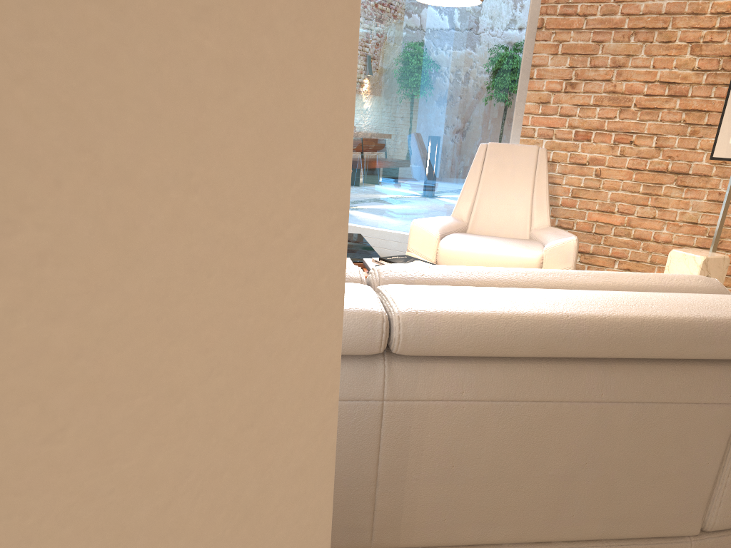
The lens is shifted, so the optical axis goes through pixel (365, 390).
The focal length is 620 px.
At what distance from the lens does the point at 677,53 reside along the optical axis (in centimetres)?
382

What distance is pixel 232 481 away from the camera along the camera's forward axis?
24.2 inches

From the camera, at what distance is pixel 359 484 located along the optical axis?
126cm

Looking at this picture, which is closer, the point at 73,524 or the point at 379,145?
the point at 73,524

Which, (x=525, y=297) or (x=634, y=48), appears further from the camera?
(x=634, y=48)

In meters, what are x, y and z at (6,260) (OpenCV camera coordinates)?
(-0.21, -0.08, 0.37)

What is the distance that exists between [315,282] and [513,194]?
387cm

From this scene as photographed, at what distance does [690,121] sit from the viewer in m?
3.89

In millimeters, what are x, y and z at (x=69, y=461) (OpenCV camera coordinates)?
(-211, 51, 443)

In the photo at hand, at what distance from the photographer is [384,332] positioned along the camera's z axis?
1129 mm

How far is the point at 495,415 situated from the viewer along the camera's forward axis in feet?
4.08

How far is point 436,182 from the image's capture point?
4.97 m

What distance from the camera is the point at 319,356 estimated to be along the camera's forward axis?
69cm

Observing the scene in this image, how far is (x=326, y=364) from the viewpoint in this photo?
0.71 m

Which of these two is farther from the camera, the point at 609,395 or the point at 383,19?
the point at 383,19

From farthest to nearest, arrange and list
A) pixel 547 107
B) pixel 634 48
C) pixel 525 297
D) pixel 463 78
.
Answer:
1. pixel 463 78
2. pixel 547 107
3. pixel 634 48
4. pixel 525 297

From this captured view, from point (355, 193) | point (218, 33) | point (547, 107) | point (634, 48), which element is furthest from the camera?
point (355, 193)

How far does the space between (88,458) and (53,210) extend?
0.58 feet

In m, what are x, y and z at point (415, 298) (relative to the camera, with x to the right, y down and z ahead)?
(0.10, -0.17, 1.19)

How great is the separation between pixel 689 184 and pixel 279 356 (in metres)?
4.21

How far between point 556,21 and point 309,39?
4.35m

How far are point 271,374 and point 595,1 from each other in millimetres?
4424

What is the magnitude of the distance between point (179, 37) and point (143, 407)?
0.27 m
